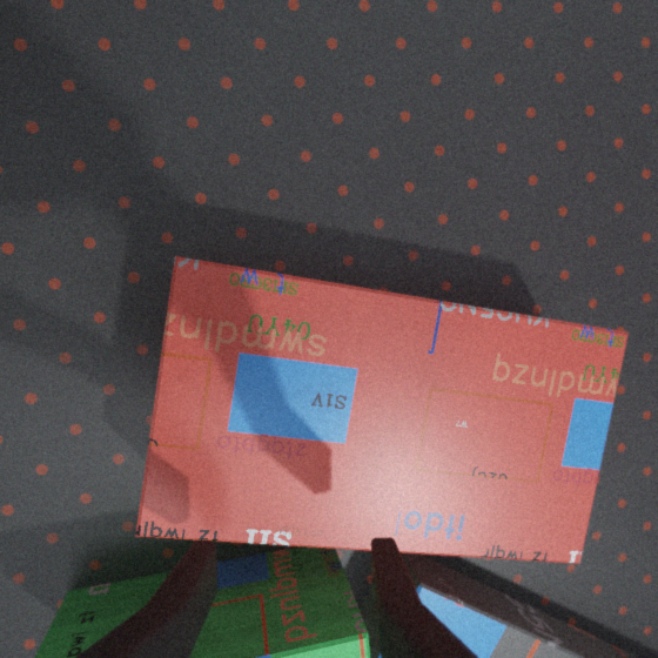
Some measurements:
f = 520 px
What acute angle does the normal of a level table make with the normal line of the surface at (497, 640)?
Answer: 0 deg
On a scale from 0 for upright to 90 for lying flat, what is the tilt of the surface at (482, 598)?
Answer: 0 deg
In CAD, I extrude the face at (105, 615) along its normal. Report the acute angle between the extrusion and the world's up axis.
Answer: 90 deg
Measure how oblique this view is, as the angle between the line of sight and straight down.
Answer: 13 deg
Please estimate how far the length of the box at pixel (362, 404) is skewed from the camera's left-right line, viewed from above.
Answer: 10 deg
